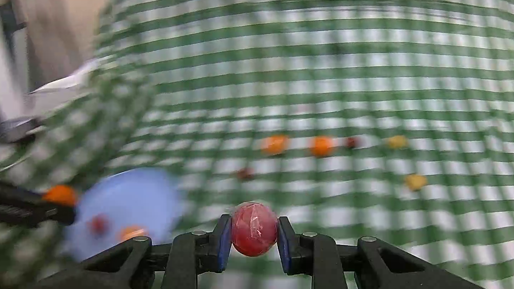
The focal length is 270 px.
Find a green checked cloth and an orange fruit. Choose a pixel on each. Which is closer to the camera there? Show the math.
Green checked cloth: at (373, 34), depth: about 51.4 cm
Orange fruit: at (323, 145), depth: about 43.1 cm
Depths: 43.1 < 51.4
Answer: orange fruit
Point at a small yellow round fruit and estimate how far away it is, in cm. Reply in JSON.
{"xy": [416, 182], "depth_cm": 35.2}
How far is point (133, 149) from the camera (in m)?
0.538
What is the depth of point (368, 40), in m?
0.521
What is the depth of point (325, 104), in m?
0.554
